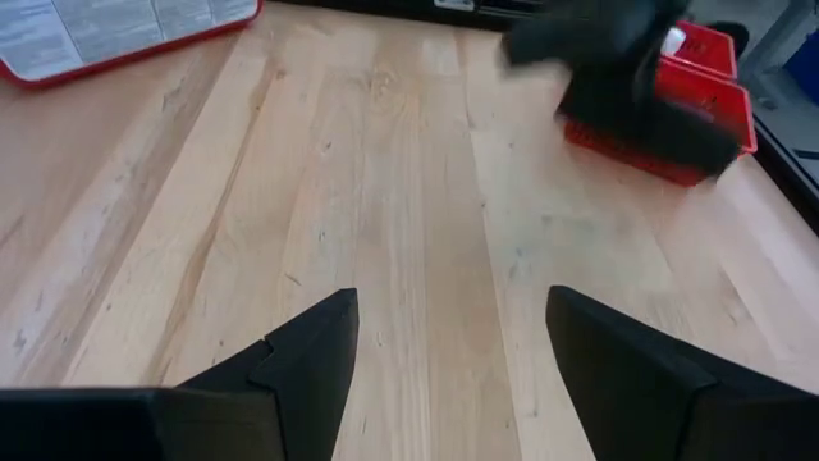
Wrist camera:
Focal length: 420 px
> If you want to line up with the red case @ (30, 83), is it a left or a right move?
left
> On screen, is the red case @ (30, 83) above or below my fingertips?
above
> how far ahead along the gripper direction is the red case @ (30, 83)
24.9 centimetres
